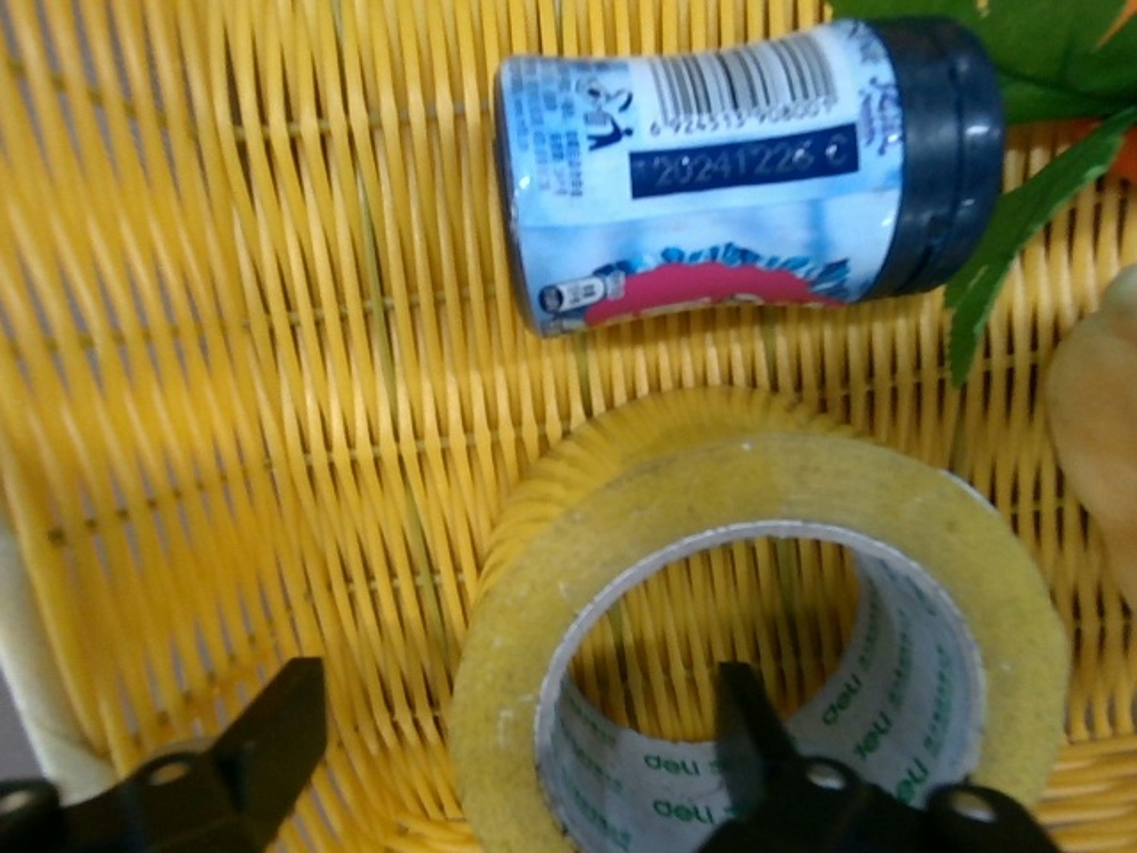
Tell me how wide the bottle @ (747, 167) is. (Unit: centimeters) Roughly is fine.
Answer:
About 4 cm
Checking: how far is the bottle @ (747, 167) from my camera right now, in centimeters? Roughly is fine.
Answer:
About 10 cm
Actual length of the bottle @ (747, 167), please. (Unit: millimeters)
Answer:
About 76 mm
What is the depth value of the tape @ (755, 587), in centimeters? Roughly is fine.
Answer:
About 17 cm
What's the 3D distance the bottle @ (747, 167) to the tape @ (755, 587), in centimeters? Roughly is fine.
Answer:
About 11 cm
